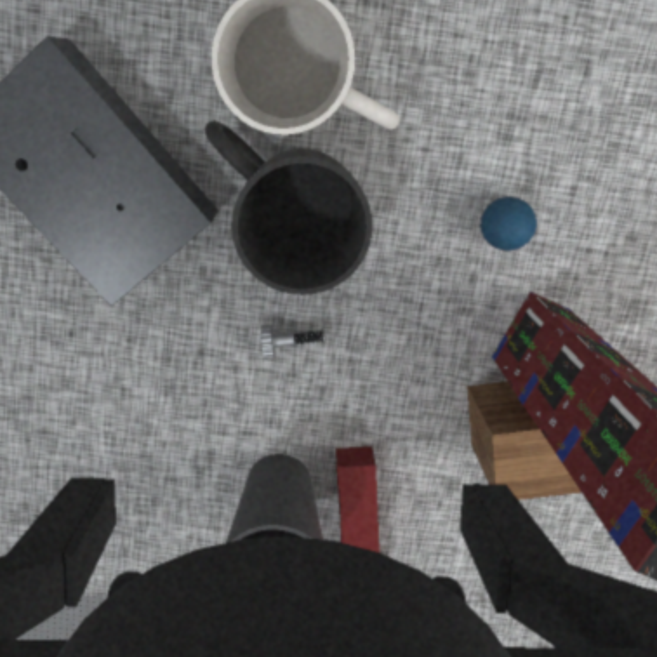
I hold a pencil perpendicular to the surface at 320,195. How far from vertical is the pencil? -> 0°
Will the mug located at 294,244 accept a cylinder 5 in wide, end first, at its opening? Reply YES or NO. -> NO
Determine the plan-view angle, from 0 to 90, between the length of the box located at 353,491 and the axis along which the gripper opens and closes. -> 85°
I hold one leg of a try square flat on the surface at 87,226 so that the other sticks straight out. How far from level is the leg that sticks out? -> 90°
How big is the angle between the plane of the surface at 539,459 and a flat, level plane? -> 0°
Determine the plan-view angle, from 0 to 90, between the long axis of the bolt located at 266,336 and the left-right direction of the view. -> 6°
